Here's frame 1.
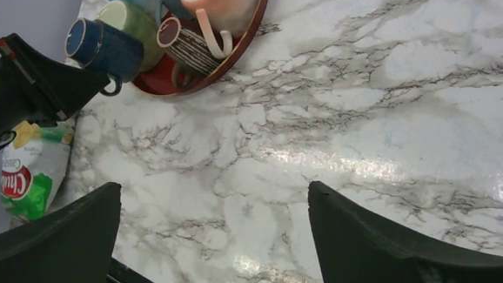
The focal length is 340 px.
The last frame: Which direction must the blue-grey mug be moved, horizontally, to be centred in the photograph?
right
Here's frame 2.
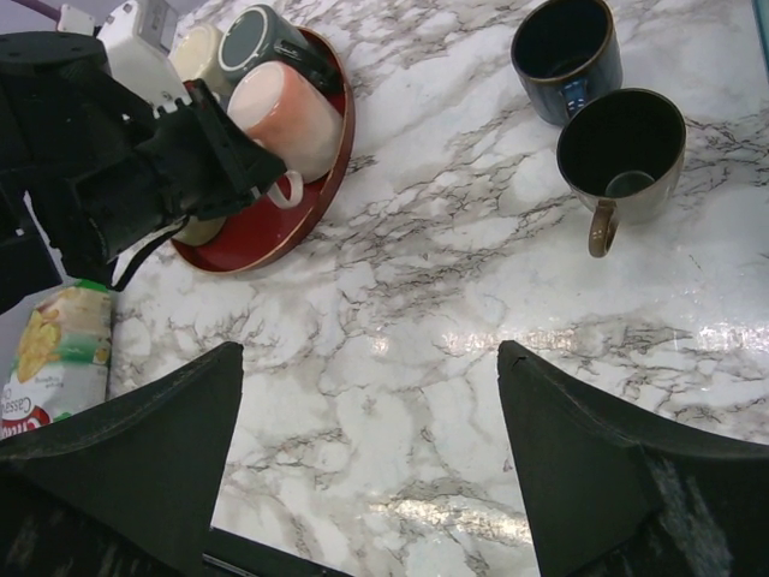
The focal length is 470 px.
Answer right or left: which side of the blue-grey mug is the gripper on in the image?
left
